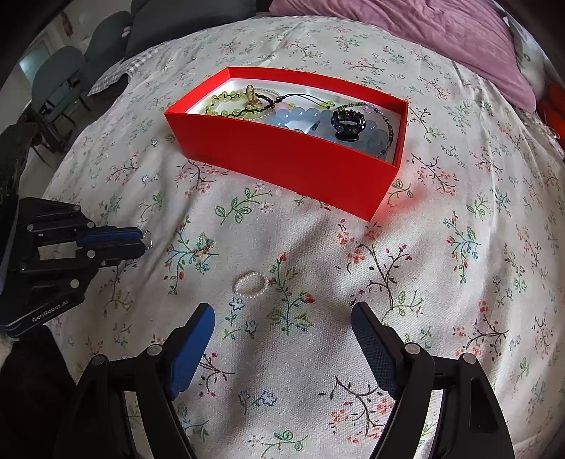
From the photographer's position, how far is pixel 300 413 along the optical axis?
0.098 metres

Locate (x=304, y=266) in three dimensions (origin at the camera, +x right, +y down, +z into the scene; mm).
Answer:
(13, 12, 138)

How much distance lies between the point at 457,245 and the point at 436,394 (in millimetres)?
110

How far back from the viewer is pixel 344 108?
13.7 centimetres

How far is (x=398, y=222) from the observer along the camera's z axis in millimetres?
138

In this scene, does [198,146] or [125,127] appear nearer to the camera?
[198,146]

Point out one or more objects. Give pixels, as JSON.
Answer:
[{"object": "pearl ring", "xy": [251, 285]}]

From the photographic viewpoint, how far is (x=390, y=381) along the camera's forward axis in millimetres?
62

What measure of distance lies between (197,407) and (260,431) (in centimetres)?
4.3

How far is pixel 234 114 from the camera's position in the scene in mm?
142

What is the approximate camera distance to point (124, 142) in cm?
20.8

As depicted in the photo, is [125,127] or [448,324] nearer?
[448,324]

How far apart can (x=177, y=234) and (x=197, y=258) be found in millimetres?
27

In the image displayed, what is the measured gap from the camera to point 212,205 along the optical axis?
15.8 centimetres

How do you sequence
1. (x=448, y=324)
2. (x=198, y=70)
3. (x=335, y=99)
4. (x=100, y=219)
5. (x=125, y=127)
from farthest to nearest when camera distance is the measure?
(x=198, y=70) → (x=125, y=127) → (x=100, y=219) → (x=335, y=99) → (x=448, y=324)

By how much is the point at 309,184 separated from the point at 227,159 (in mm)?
69

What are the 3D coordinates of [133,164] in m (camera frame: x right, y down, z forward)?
(-0.165, -0.093, 0.185)

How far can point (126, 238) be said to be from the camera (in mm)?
141
